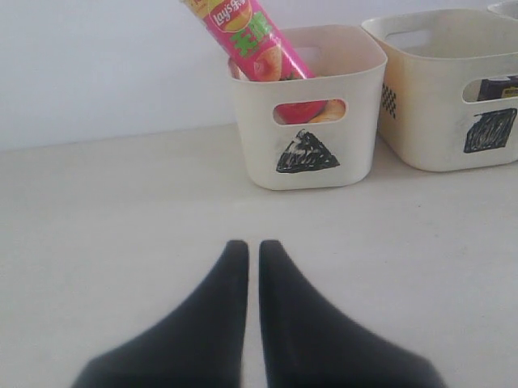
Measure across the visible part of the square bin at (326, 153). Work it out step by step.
Real size ≈ 15.7 cm
Edges: (235, 113), (380, 102)
Size in the image = √((380 - 235)² + (113 - 102)²) = 145 px
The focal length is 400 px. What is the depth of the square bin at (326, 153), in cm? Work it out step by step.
Distance from the camera = focal length × real size / size in the image = 400 × 15.7 / 145 = 43.3 cm
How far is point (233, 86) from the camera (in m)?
0.425
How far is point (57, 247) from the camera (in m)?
0.439
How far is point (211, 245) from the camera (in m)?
0.415
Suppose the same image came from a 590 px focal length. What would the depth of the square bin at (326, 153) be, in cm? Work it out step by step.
Distance from the camera = focal length × real size / size in the image = 590 × 15.7 / 145 = 63.9 cm
